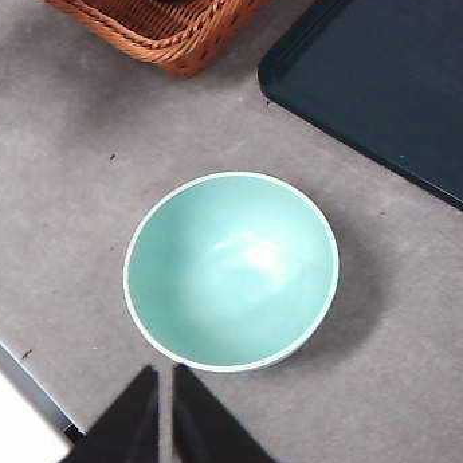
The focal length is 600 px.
(1) Say someone nudges the black tray near (434, 63) straight away from the middle of the picture. Would it slide left or right?
Solution: Right
(2) If this photo were printed as a transparency, would the black tray near (434, 63) appear on the left or right when viewed face-down?
Solution: Left
